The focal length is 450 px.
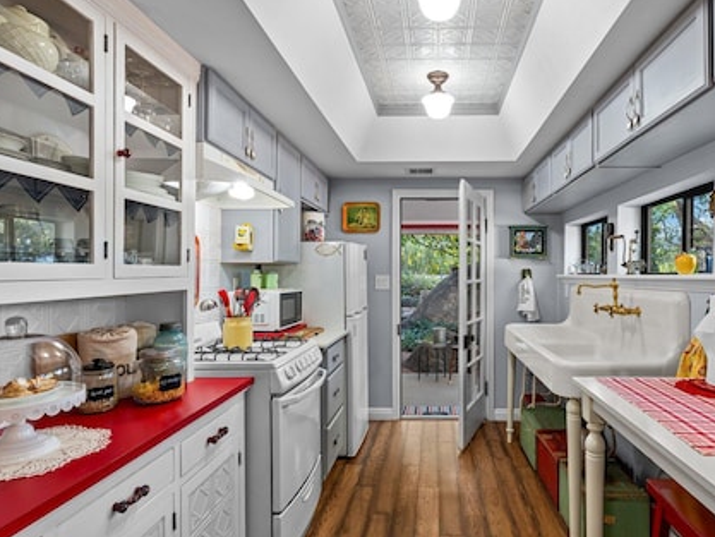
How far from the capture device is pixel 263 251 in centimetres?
292

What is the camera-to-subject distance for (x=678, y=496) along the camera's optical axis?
1.19 metres

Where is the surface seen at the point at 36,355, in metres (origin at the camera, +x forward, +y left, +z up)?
(1.63, 1.01, -0.28)

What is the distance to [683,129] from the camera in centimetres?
163

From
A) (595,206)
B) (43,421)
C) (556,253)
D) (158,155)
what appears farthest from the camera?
(556,253)

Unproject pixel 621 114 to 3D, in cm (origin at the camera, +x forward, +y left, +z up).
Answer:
(188, -121, 70)

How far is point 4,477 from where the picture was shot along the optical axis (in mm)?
1141

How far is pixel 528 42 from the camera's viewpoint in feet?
7.62

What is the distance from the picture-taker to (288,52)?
1988 mm

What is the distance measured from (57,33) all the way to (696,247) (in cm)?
281

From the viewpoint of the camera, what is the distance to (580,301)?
2947mm

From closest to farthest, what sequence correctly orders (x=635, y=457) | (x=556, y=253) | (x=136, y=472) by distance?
(x=136, y=472)
(x=635, y=457)
(x=556, y=253)

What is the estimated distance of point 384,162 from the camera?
3583mm

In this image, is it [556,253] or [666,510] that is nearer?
[666,510]

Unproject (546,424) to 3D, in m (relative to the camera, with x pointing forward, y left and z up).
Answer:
(2.85, -1.28, -1.05)

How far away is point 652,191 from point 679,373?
1.18 meters

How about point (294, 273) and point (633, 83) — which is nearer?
point (633, 83)

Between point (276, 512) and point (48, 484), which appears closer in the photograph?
point (48, 484)

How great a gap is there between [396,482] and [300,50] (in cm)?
256

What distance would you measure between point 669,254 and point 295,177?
2.47 m

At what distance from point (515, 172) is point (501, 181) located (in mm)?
288

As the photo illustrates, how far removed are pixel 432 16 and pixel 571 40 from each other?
68cm

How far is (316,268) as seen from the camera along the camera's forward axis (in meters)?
3.40
